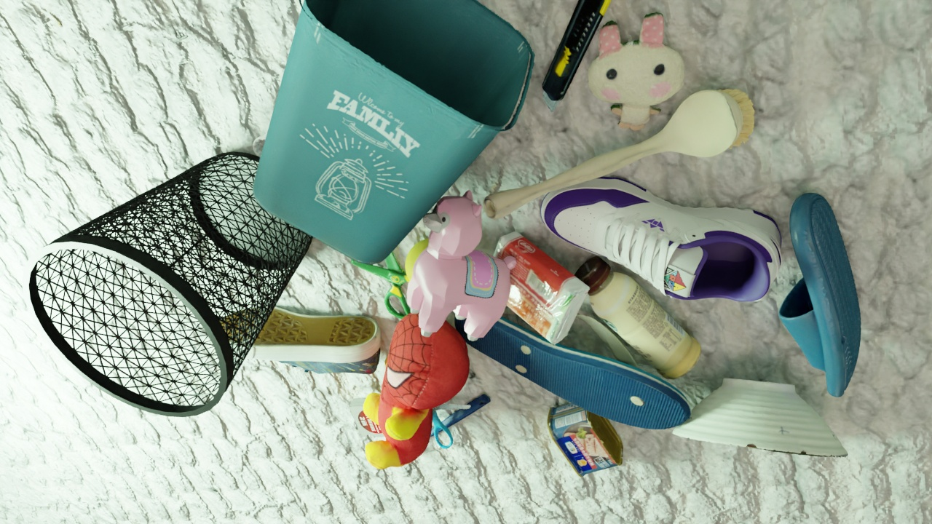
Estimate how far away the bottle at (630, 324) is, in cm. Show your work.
Edges: (581, 265), (690, 369)
Actual span across the line of sight ≈ 16.8 cm
Span in pixels = √((690 - 581)² + (369 - 265)²) = 151 px
Focal length ≈ 670 px
Distance from the camera = focal length · actual span / span in pixels = 670 · 16.8 / 151 = 74.5 cm
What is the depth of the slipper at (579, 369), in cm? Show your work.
Edges: (483, 338), (687, 420)
Actual span across the line of sight ≈ 26.1 cm
Span in pixels = √((687 - 483)² + (420 - 338)²) = 220 px
Distance from the camera = focal length · actual span / span in pixels = 670 · 26.1 / 220 = 79.5 cm
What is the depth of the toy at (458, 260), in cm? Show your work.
Edges: (467, 190), (433, 333)
Actual span across the line of sight ≈ 15.4 cm
Span in pixels = √((467 - 433)² + (333 - 190)²) = 147 px
Distance from the camera = focal length · actual span / span in pixels = 670 · 15.4 / 147 = 70.2 cm
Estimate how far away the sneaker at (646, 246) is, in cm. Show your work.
Edges: (539, 211), (778, 268)
Actual span across the line of sight ≈ 24.5 cm
Span in pixels = √((778 - 539)² + (268 - 211)²) = 246 px
Distance from the camera = focal length · actual span / span in pixels = 670 · 24.5 / 246 = 66.7 cm
